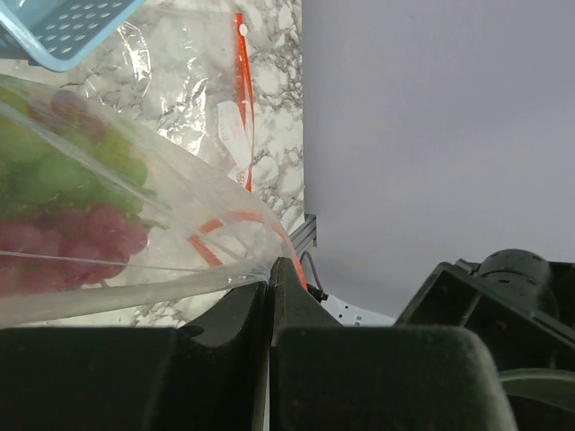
between point 118,80 and point 544,76 which is further from camera Answer: point 544,76
From the camera's point of view, is point 501,48 or point 172,347 farther away? Answer: point 501,48
Q: distance between point 76,80 and point 209,389? In cm, please. Number only. Answer: 35.9
how about point 76,80, is it farther than 20 cm from the camera Answer: yes
Depth of point 441,287 from the viewer? In cm, please. Number only. Answer: 18.5
Compute the depth of point 209,389 in camera coordinates. In cm, please. Number only. Answer: 4.7
How much distance lies between point 501,48 and point 172,347, point to point? In cm, please. Number only. Answer: 74.4
